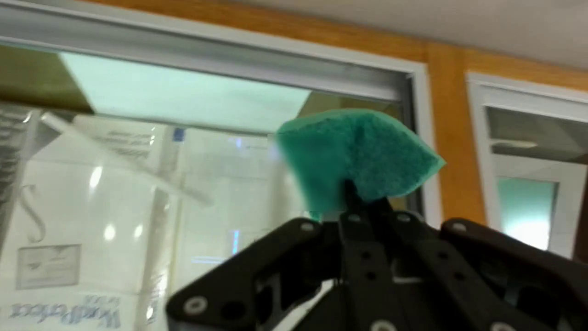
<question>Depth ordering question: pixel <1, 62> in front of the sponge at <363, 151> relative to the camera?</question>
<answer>No.</answer>
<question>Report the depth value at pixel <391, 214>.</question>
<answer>Looks like 13.1 cm.</answer>
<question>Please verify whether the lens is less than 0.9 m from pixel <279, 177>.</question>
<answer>Yes.</answer>
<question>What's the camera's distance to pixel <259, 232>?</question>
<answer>The depth is 39.8 cm.</answer>
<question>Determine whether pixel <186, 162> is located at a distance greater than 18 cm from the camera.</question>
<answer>Yes.</answer>
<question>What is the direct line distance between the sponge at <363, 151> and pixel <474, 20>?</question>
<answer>About 28.6 cm apart.</answer>
